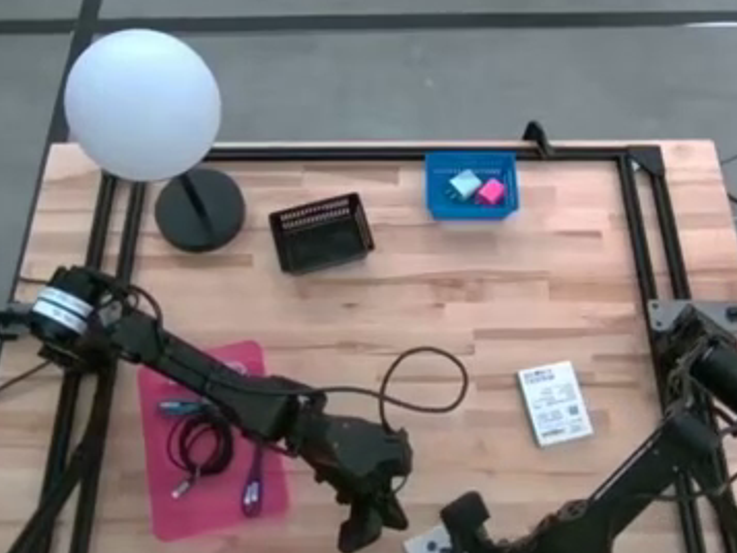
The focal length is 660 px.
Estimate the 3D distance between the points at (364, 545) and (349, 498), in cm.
7.1
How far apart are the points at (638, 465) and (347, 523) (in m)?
0.327
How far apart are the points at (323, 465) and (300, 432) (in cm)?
6.6
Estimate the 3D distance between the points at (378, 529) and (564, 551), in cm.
20.1
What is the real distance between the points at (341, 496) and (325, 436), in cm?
14.7
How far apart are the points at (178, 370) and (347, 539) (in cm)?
27.1
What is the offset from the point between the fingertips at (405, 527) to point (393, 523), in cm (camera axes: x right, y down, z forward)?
-1.7, -1.2, -1.5
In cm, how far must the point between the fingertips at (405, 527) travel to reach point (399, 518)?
2.9
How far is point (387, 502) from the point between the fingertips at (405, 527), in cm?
7.8
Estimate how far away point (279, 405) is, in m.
0.753
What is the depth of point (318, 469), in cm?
78.7
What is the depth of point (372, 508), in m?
0.759
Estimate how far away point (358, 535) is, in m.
0.735
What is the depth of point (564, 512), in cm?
71.4
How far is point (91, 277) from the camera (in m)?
0.700
